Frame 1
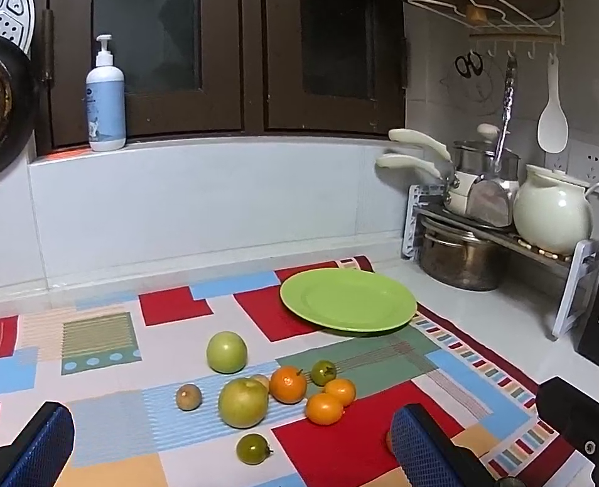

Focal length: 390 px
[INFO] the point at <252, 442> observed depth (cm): 30.2
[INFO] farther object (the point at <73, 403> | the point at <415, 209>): point at <415, 209>
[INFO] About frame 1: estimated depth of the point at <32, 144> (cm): 48.0
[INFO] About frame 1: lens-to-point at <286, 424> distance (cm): 35.6
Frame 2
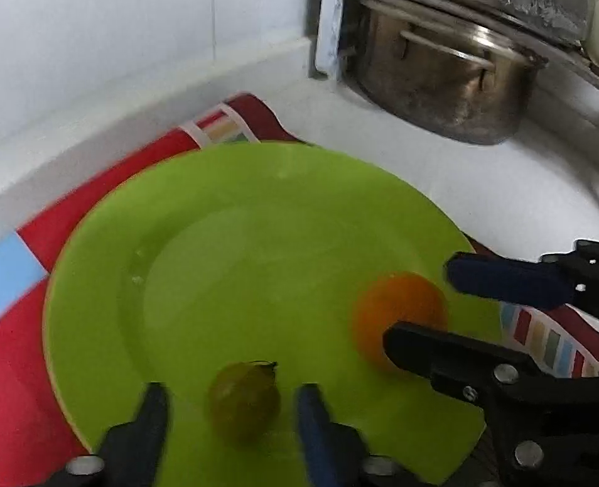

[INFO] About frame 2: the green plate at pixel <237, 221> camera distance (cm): 21.4
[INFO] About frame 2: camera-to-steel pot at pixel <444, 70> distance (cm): 29.3
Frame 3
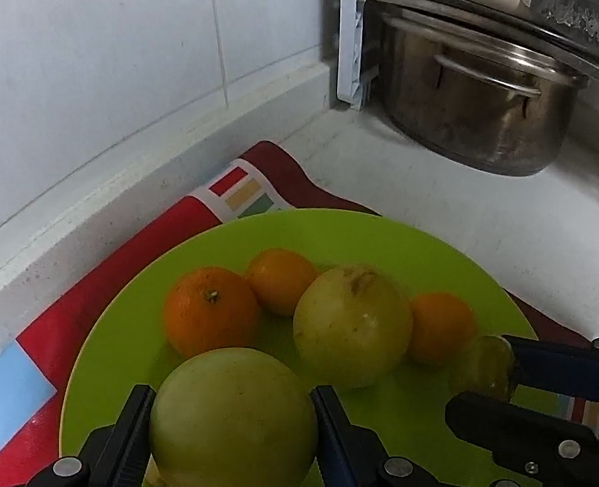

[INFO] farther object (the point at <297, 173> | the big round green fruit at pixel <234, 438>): point at <297, 173>
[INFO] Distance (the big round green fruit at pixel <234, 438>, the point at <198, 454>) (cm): 0.9
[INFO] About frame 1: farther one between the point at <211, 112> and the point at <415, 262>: point at <415, 262>
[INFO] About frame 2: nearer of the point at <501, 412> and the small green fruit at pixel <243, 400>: point at <501, 412>
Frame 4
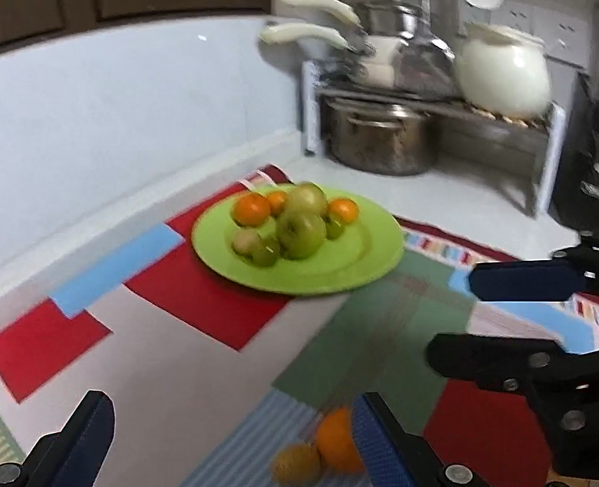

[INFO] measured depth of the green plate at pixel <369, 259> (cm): 37.1
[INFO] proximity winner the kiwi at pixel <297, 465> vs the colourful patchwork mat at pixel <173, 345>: kiwi
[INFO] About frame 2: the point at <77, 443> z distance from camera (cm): 12.4
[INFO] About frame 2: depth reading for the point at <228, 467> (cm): 12.2
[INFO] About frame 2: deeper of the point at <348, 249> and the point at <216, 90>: point at <216, 90>
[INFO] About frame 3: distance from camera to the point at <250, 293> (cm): 16.3
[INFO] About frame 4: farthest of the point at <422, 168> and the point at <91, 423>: point at <422, 168>
